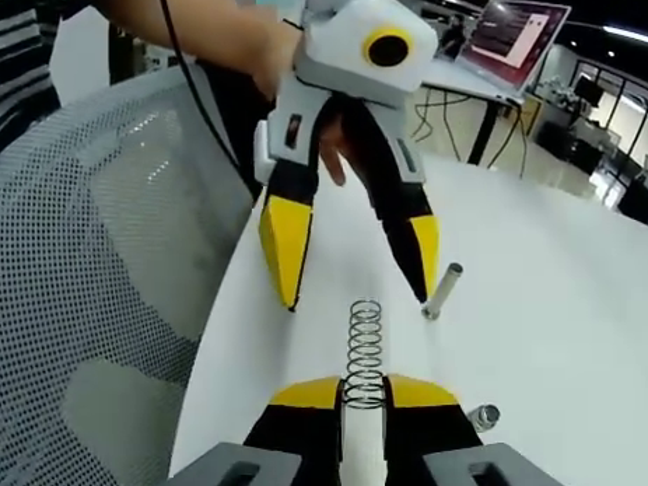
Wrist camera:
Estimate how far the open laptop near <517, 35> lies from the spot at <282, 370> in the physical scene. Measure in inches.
28.7 inches.

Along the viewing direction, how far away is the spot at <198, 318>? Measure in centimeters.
24.0 centimeters.

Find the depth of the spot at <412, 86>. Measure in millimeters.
157 millimeters.

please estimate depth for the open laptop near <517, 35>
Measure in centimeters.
41.9 centimeters.

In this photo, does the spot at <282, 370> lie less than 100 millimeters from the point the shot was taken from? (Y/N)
N.

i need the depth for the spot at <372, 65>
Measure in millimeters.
142 millimeters.

